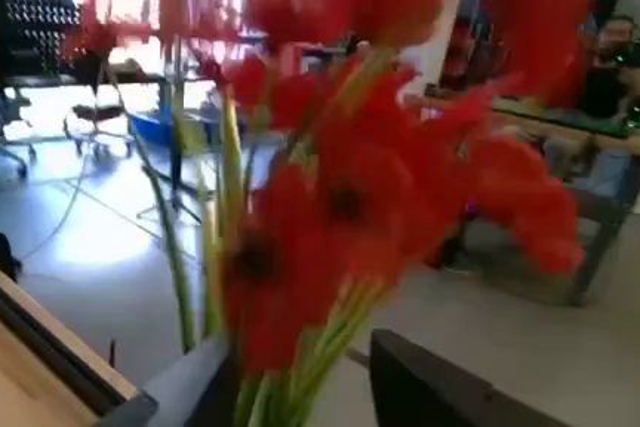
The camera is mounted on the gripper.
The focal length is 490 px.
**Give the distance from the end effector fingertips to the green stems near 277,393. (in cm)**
1.3

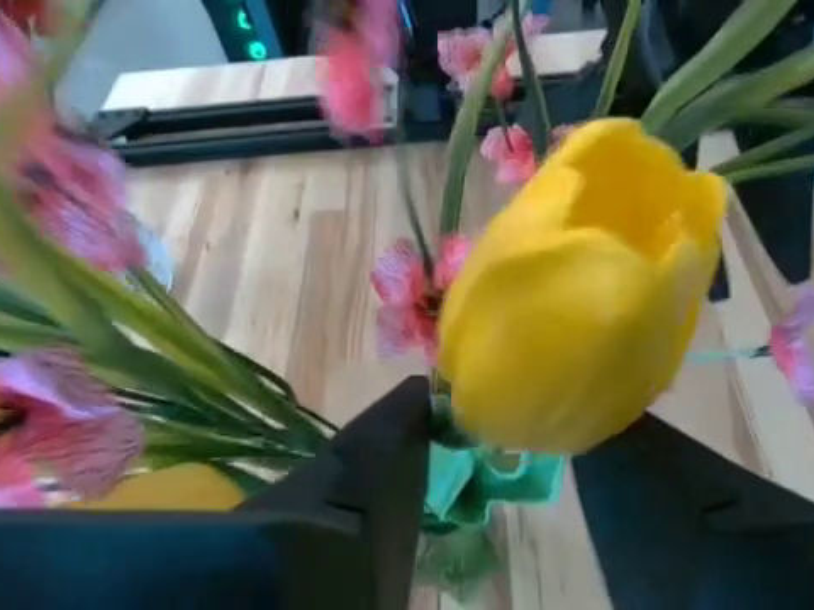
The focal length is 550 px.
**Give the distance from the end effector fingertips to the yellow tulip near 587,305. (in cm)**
4.7

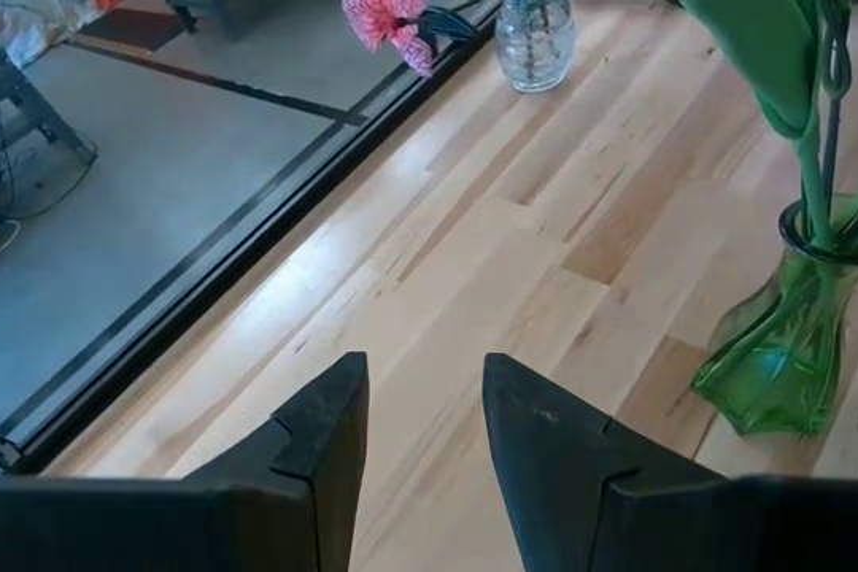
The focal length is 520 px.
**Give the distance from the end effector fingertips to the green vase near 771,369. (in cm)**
22.5

